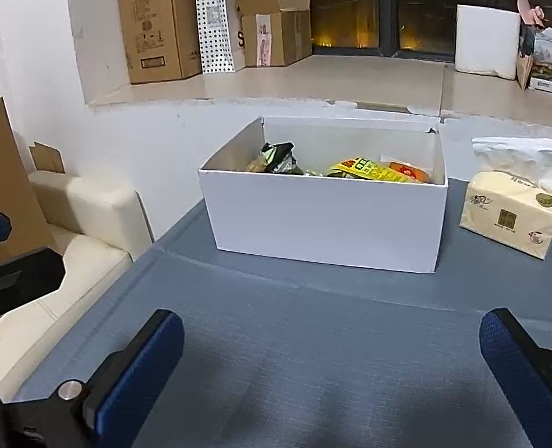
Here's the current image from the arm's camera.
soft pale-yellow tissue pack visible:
Yes.
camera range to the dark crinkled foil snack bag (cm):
50.0
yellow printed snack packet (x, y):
(370,169)
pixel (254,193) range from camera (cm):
40.9
